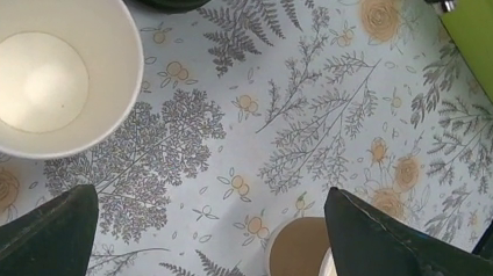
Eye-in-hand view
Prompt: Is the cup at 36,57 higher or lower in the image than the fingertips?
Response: higher

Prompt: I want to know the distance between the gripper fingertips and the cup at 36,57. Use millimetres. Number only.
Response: 177

